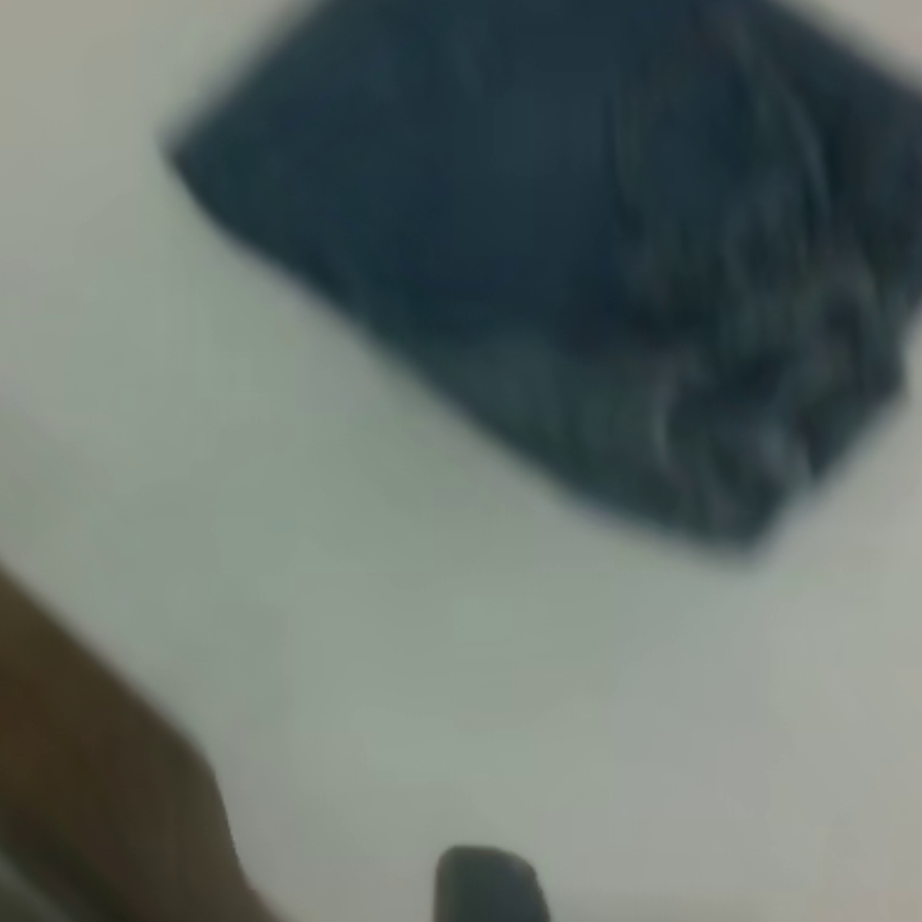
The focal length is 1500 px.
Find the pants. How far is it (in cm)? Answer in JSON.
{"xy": [591, 211], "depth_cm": 52.0}
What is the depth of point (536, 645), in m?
0.511
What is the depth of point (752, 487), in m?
0.476
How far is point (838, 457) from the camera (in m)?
0.495
